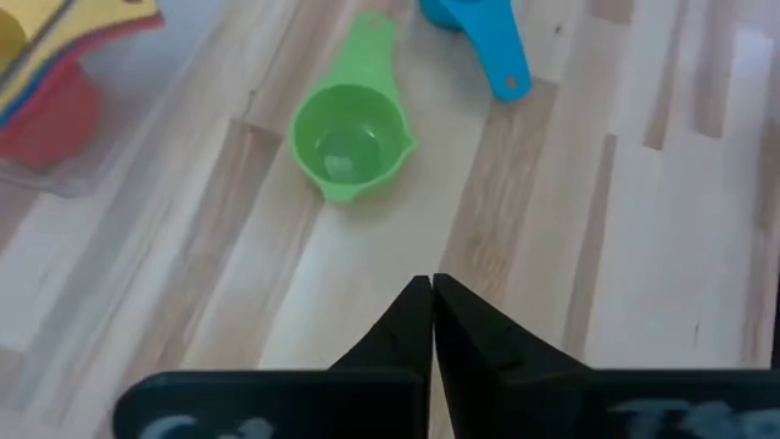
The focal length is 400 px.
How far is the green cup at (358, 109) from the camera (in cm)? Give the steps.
Real size ≈ 7.5 cm
Edge pixels: (317, 83), (415, 146)
Size in pixels = sqrt((415 - 317)^2 + (146 - 83)^2) = 117 px
Depth = focal length * real size / size in pixels = 400 * 7.5 / 117 = 25.6 cm
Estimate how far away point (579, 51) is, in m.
0.313
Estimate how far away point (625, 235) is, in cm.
27.9
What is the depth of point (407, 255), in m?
0.264
